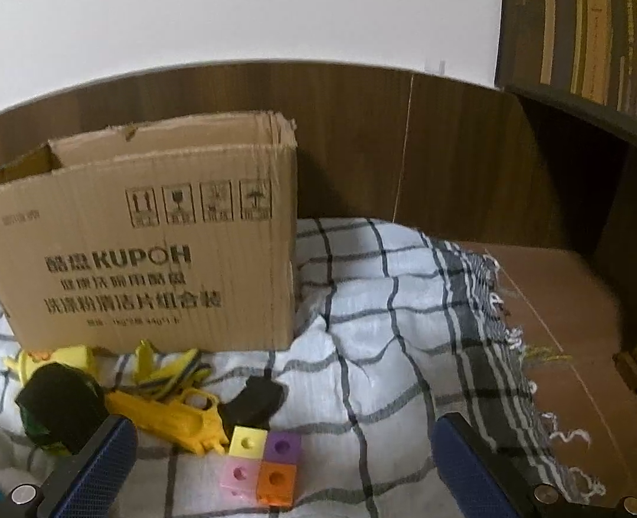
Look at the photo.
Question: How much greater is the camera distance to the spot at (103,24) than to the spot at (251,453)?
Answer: ~4.8 inches.

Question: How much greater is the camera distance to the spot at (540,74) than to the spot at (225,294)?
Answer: ~5.3 inches.

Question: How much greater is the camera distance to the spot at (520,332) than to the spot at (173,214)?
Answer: ~5.0 inches.

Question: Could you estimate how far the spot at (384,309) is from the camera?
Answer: ~12.2 inches.

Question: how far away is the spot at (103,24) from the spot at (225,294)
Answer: ~14.1 inches.

